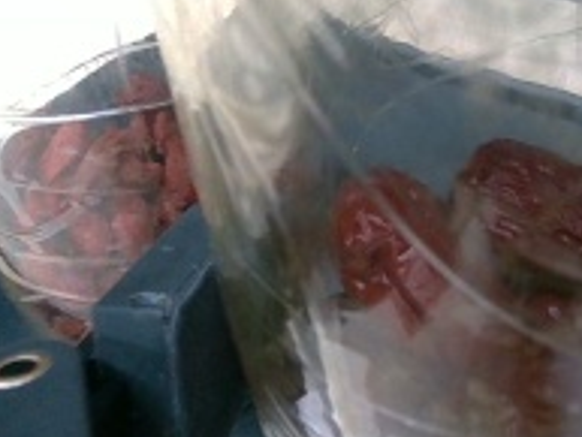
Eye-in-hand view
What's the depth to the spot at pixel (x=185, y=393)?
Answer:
Approx. 7 cm
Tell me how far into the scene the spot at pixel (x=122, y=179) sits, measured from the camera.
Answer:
Approx. 11 cm
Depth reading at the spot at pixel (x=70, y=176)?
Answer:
Approx. 12 cm
